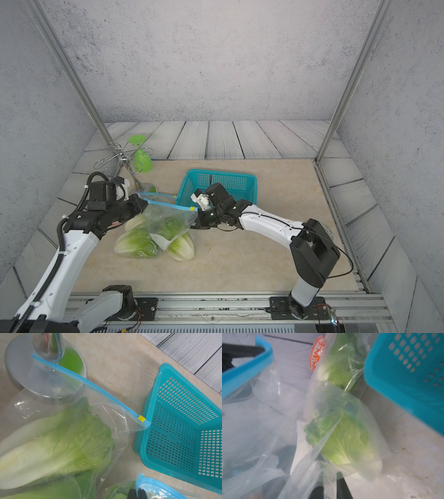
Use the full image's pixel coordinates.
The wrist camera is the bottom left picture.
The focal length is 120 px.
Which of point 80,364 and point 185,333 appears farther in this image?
point 185,333

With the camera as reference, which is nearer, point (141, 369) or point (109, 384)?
point (109, 384)

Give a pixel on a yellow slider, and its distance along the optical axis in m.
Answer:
(141, 418), 0.240 m

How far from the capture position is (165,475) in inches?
13.49

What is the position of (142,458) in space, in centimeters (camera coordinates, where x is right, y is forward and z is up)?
(5.9, 21.6, -7.5)

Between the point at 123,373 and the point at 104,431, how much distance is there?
21.9 centimetres

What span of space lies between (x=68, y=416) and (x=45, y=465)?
81mm

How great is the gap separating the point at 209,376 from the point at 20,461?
0.723 metres

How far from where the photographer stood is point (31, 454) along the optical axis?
0.196 metres

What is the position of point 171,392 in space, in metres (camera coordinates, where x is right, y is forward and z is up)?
(0.187, 0.350, 0.068)

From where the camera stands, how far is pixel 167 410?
40.1 centimetres

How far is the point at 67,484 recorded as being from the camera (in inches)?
7.80

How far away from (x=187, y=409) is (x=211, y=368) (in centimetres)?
27.5

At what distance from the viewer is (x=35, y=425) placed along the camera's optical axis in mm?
230

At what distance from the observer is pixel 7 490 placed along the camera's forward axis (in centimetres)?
21.7

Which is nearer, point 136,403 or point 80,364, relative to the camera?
point 80,364

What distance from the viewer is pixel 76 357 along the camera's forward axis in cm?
31.8

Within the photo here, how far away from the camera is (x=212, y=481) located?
0.332m
